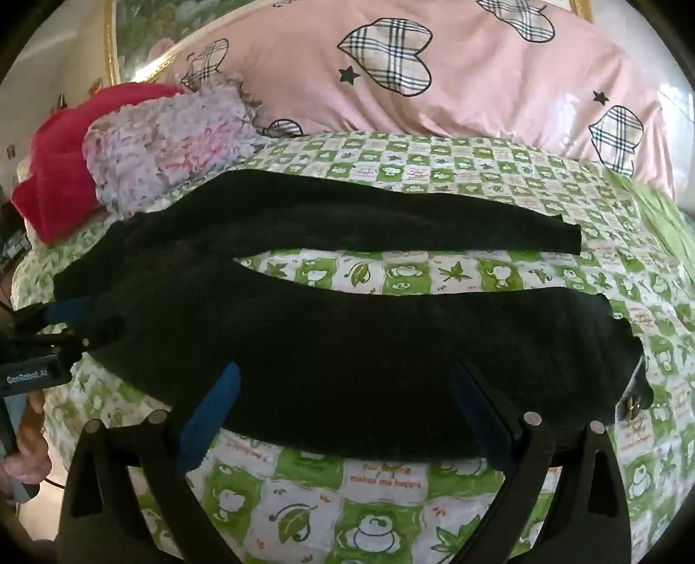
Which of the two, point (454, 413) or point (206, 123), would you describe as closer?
point (454, 413)

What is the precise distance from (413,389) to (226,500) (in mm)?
127

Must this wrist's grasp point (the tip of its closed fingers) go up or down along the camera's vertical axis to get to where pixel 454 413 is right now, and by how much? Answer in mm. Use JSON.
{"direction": "down", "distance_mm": 29}

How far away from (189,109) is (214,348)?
603mm

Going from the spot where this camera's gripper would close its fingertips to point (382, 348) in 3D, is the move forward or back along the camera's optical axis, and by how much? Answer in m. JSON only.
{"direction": "forward", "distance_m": 0.030}

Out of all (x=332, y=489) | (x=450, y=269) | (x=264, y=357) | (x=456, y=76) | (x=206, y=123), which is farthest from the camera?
(x=206, y=123)

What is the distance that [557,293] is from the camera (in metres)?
0.148

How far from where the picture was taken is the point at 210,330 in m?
0.185

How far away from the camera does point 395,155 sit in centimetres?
41.8

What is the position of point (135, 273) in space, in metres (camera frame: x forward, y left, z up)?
(0.256, 0.259, 0.015)

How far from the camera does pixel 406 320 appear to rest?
6.78 inches

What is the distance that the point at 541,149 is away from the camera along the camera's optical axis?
1.292 ft

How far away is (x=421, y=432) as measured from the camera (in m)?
0.116

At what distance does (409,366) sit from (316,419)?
0.198 ft

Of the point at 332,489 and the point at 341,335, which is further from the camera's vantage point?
the point at 341,335

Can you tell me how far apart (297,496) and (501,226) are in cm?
26.0

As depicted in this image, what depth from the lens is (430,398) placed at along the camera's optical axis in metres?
0.128

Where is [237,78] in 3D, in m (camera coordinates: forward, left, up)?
(0.465, 0.261, 0.507)

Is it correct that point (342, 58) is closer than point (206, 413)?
No

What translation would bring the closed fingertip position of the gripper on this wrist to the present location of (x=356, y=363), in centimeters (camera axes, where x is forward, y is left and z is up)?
(2.6, -0.6, -1.0)

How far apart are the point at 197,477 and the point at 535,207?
433 millimetres

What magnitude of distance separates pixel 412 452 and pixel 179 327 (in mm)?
194

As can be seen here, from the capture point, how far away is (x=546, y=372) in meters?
0.117

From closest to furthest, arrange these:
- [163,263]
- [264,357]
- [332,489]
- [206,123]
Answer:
[332,489] < [264,357] < [163,263] < [206,123]

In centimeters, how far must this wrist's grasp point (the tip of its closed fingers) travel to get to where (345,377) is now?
2.6

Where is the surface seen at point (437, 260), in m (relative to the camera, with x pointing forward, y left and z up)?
(0.226, -0.082, 0.022)

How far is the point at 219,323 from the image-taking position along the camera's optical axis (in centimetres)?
19.0
